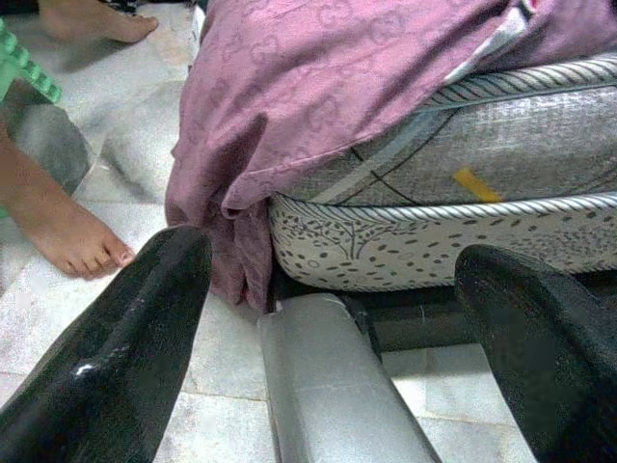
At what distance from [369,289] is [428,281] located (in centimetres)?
4.6

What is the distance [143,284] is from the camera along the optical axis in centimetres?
6.8

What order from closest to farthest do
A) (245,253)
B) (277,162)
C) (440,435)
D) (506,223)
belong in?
(277,162), (506,223), (245,253), (440,435)

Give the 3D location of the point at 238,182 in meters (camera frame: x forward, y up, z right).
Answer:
(0.188, 0.023, -0.034)

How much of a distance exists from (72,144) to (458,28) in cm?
79.1

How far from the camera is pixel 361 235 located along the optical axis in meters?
0.24

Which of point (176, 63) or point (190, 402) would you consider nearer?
point (190, 402)

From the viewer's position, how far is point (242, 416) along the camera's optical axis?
1.629 feet

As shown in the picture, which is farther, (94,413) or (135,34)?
(135,34)

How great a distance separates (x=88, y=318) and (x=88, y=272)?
0.64 meters

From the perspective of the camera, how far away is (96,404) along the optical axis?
5.3 cm

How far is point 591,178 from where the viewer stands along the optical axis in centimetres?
20.6

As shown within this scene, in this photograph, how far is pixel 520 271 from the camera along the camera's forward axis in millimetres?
77

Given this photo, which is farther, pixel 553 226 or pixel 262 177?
pixel 553 226

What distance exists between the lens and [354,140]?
0.520ft

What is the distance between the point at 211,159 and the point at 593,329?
169 mm

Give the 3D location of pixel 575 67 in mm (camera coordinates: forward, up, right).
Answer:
(177, 75, 120)

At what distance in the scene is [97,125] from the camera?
774mm

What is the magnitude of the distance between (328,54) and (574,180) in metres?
0.15

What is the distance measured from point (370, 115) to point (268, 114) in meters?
0.04

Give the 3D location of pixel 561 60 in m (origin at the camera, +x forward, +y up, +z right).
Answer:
(0.179, 0.079, 0.115)

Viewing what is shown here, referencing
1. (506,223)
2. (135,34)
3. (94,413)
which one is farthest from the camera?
(135,34)

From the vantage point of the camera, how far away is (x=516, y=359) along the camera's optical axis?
0.253 feet
